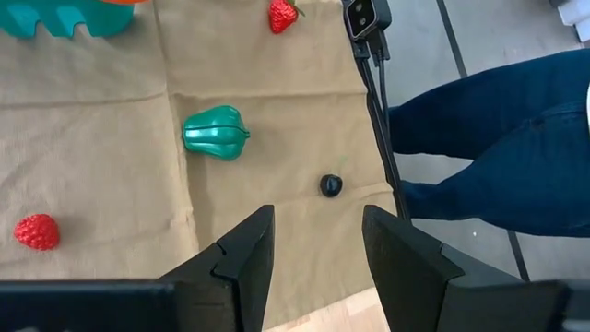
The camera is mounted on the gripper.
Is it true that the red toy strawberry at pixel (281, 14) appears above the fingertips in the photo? Yes.
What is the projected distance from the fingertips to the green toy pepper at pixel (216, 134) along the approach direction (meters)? 0.159 meters from the fingertips.
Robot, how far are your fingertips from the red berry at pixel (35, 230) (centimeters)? 22.1 centimeters from the fingertips.
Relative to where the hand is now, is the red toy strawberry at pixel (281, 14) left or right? I'd say left.
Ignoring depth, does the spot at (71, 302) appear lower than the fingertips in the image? Yes.
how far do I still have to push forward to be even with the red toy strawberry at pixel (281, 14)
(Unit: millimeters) Something like 269 millimeters.
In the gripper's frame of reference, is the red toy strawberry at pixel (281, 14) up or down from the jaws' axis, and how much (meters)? Move 0.103 meters up.
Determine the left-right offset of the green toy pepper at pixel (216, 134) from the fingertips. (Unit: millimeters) 81 millimeters to the left, roughly.
